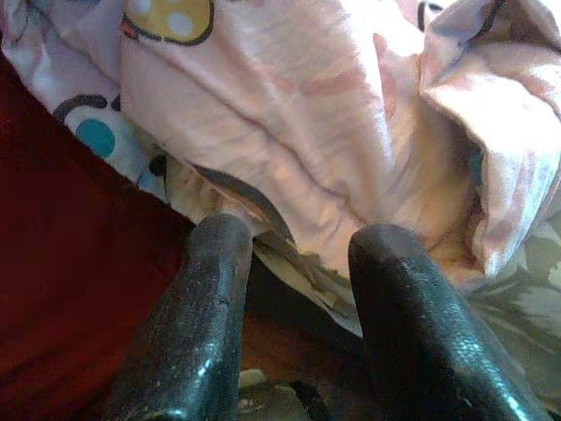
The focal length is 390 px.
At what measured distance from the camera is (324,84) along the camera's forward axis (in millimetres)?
224

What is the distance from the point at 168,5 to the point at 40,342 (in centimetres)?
36.0

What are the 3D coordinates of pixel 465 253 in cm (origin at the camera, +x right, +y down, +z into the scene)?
(10.4, 2.5, 22.0)

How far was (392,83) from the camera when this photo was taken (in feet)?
0.771

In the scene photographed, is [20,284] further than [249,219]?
Yes

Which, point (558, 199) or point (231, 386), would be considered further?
point (558, 199)

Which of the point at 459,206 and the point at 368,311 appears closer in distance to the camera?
the point at 368,311

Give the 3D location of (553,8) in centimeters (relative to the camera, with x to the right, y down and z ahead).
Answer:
(15.5, -11.5, 22.4)

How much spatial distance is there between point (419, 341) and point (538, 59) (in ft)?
0.764

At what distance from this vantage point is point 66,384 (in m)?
0.459

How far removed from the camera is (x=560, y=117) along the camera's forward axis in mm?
210

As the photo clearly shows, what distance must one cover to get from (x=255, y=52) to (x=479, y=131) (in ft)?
0.418

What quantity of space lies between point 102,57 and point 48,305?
10.36 inches

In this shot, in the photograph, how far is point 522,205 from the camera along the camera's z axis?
0.193 metres

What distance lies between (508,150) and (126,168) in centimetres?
23.2

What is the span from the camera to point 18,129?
28.0 centimetres

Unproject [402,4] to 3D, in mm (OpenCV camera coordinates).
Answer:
(92, -155, 296)

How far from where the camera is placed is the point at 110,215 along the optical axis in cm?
39.4

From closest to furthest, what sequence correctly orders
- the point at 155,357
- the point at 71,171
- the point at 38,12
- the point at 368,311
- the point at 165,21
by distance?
the point at 155,357 → the point at 368,311 → the point at 165,21 → the point at 38,12 → the point at 71,171

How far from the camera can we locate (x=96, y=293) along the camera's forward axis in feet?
1.420

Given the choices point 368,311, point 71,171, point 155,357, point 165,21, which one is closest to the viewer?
point 155,357

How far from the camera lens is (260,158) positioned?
23.7cm

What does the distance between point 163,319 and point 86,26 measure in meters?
0.254
